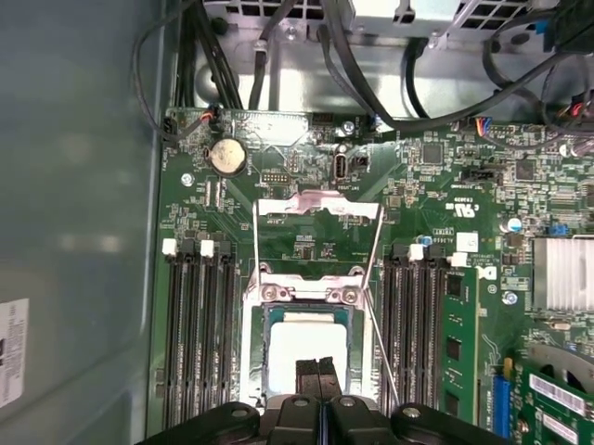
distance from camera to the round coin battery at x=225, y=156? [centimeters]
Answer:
roughly 21.3cm
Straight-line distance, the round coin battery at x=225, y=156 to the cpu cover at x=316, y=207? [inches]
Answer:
roughly 2.4in
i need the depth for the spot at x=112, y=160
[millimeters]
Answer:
roughly 164mm
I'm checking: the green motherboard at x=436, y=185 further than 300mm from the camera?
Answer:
no
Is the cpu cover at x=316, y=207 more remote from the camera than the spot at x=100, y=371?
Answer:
yes
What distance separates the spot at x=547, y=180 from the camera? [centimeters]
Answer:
roughly 22.4cm
